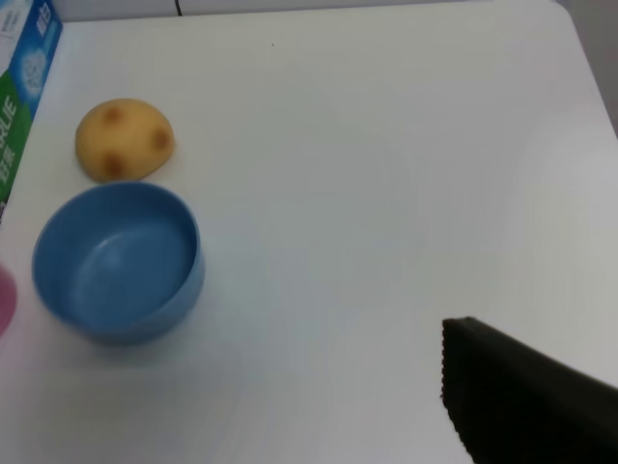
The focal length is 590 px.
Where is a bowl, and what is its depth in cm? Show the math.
Pixel: (117, 259)
Opposite edges: (109, 185), (126, 343)
Size in the image = √((126 − 109)² + (343 − 185)²) = 159 px
Physical size ≈ 11.7 cm
Distance = focal length × physical size / size in the image = 590 × 11.7 / 159 = 43.4 cm
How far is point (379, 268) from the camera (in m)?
0.445
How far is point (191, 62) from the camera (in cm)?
55.0
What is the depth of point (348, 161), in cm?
49.7
